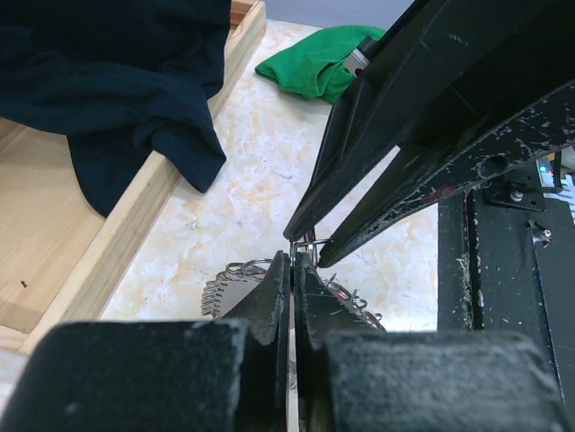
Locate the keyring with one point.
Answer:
[236, 272]

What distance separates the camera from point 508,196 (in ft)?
1.351

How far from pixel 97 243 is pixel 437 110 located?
29.1cm

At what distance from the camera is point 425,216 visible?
1.320 ft

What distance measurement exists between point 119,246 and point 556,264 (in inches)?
17.38

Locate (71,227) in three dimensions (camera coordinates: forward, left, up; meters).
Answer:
(0.365, 0.232, -0.011)

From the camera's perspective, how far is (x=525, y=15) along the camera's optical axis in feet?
0.305

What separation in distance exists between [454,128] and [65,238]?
0.377 metres

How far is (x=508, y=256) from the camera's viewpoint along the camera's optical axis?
0.373 m

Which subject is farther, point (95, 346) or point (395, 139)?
point (395, 139)

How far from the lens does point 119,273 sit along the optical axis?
0.332 metres

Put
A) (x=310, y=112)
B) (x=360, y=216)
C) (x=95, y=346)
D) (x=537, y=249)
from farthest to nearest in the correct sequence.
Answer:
1. (x=310, y=112)
2. (x=537, y=249)
3. (x=360, y=216)
4. (x=95, y=346)

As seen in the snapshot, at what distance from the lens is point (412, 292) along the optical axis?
0.349 m

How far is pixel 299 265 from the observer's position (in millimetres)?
129

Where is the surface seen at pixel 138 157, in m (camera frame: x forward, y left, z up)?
(0.387, 0.170, 0.066)

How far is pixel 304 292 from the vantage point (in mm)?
101

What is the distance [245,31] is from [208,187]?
25.9 cm

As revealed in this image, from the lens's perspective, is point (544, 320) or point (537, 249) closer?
point (544, 320)
